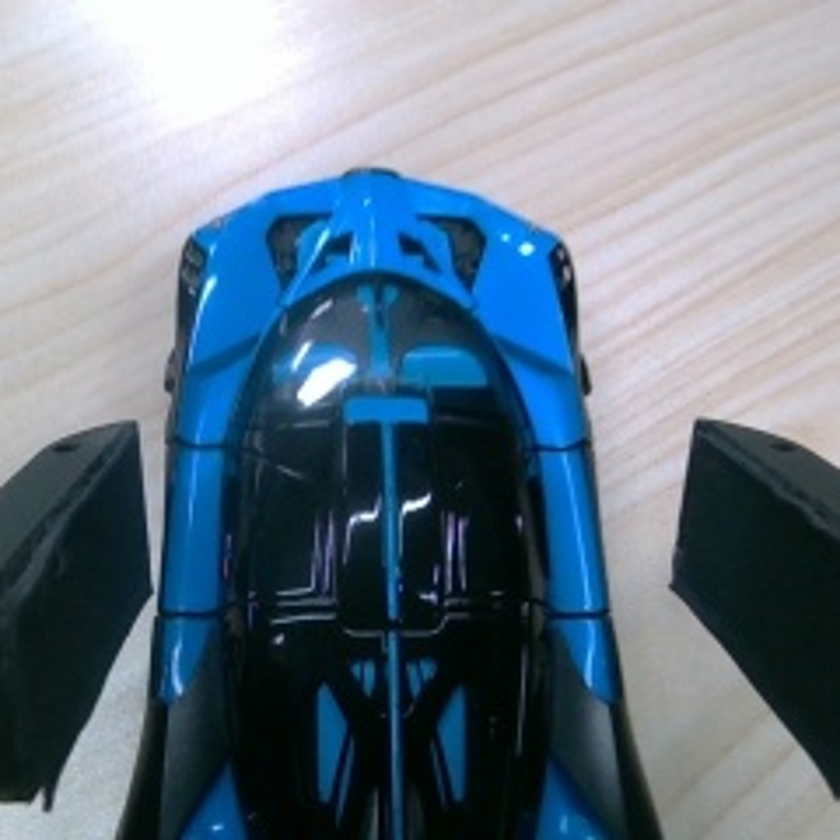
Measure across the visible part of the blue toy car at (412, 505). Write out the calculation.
Actual size ≈ 5.3 cm
Edge pixels: (169, 505), (596, 505)
Size in the image = 596 − 169 = 427 px
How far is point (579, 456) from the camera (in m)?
0.098
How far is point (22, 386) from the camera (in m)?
0.144
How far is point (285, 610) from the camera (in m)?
0.081
